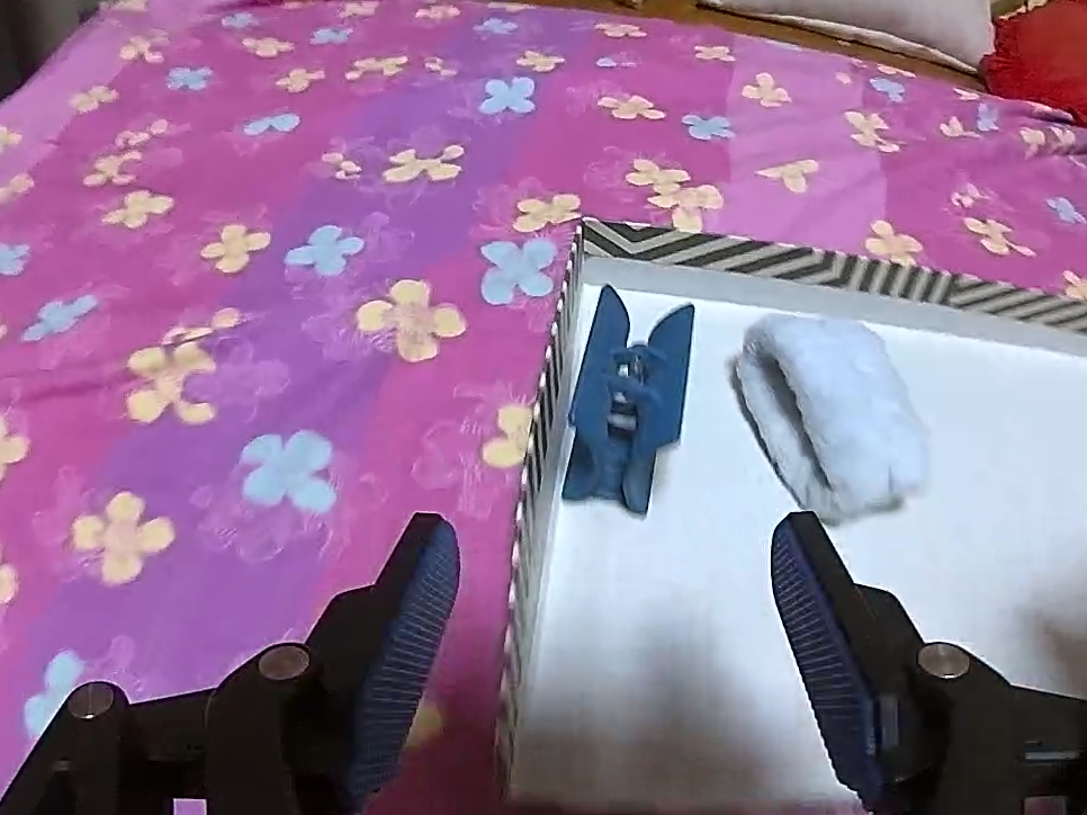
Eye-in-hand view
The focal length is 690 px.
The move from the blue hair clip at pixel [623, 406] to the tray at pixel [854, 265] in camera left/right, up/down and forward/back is 10.6 cm right, 5.7 cm up and 7.8 cm forward.
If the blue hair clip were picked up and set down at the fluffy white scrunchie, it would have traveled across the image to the right.
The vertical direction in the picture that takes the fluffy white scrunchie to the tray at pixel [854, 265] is up.
